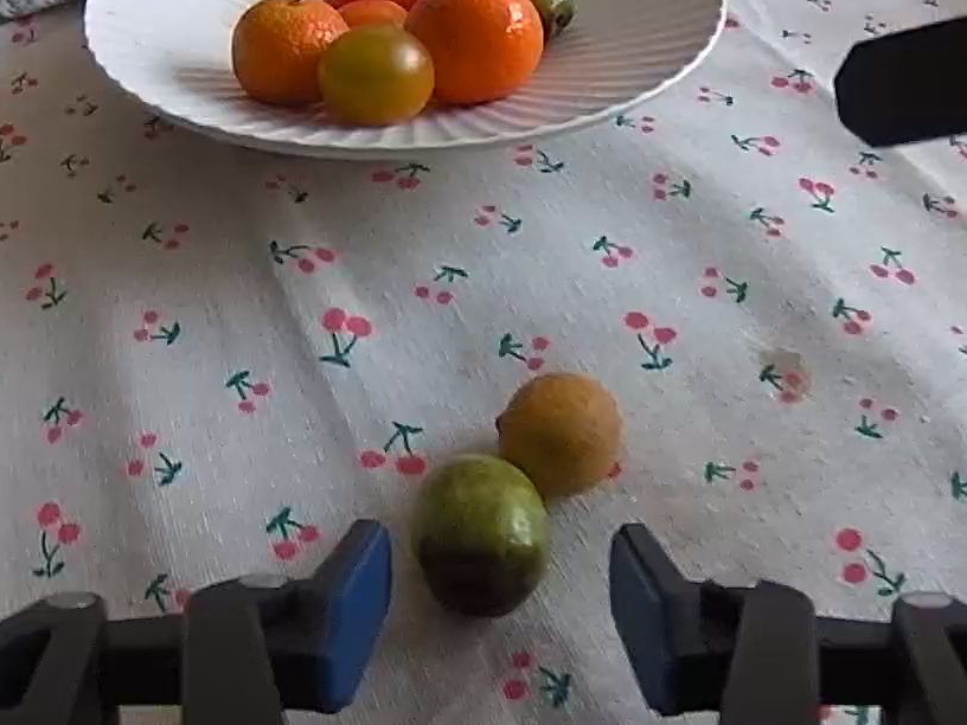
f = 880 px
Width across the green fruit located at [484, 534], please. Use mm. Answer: 24 mm.
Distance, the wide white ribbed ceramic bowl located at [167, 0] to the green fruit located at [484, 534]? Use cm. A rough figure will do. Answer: 23 cm.
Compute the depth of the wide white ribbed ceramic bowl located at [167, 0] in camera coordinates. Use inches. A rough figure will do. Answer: 11 in.
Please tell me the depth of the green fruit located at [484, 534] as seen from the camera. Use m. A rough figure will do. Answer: 0.15 m.
